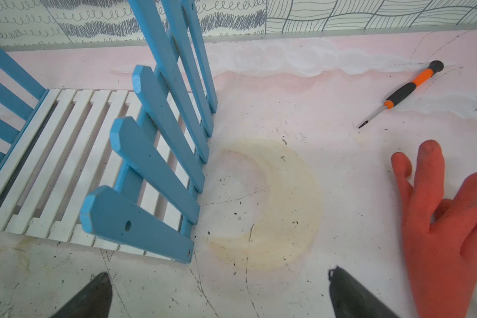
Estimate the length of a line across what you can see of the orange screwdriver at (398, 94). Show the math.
Physical size ≈ 13.4 cm
Edge pixels: (360, 124), (441, 62)
Apparent size = sqrt((441 - 360)^2 + (124 - 62)^2) = 102 px
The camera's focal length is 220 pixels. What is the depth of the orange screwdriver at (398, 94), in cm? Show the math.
Depth = focal length * physical size / apparent size = 220 * 13.4 / 102 = 28.9 cm
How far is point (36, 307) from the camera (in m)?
0.242
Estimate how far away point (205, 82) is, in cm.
27.5
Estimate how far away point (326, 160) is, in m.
0.270
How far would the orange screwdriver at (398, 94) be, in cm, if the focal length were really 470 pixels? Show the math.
Depth = focal length * physical size / apparent size = 470 * 13.4 / 102 = 61.7 cm
